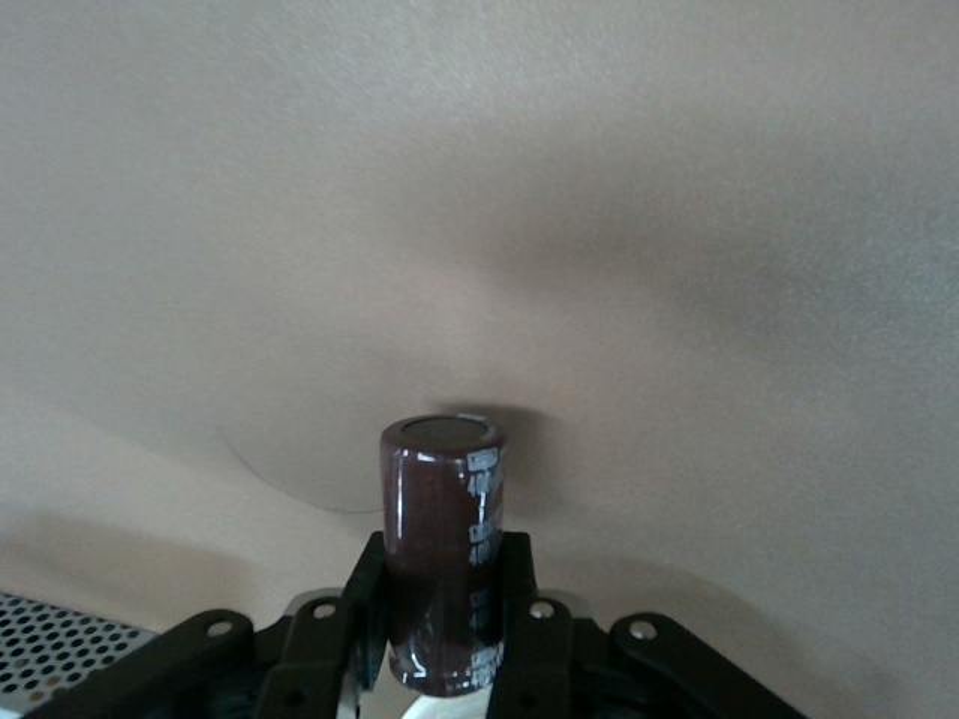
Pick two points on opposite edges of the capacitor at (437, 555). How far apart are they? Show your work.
Physical span ≈ 2.7 cm
Edge pixels: (385, 555), (498, 555)
Span in pixels = 498 - 385 = 113 px
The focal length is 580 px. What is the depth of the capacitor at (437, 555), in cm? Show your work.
Distance = focal length * physical span / span in pixels = 580 * 2.7 / 113 = 13.9 cm
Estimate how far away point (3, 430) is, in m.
0.197
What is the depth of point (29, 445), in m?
0.197
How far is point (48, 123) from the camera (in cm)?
15.4
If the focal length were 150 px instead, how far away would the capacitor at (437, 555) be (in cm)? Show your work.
Distance = focal length * physical span / span in pixels = 150 * 2.7 / 113 = 3.6 cm
